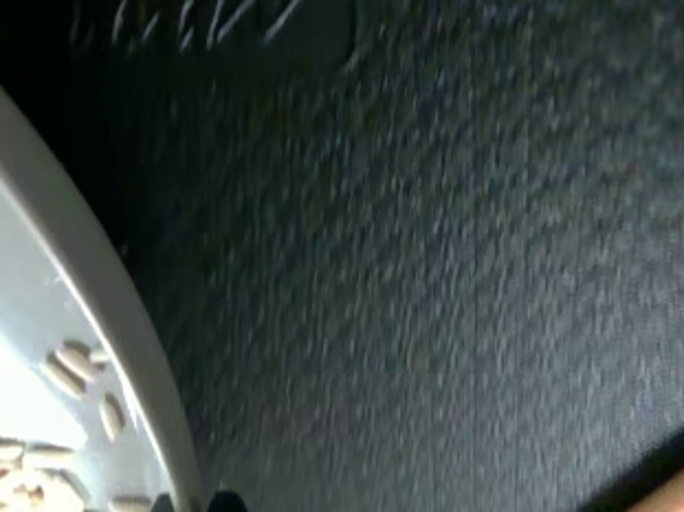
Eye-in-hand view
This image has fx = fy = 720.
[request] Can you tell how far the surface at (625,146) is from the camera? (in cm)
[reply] I'd say 9 centimetres.
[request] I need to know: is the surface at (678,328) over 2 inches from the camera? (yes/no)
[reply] yes
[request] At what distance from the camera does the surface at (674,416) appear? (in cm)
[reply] The surface at (674,416) sits about 12 centimetres away.
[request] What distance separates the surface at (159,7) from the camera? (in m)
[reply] Roughly 0.09 metres from the viewpoint.
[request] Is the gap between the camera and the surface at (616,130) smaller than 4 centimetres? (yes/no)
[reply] no
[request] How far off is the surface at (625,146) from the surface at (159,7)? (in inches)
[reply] Somewhere around 2 inches.
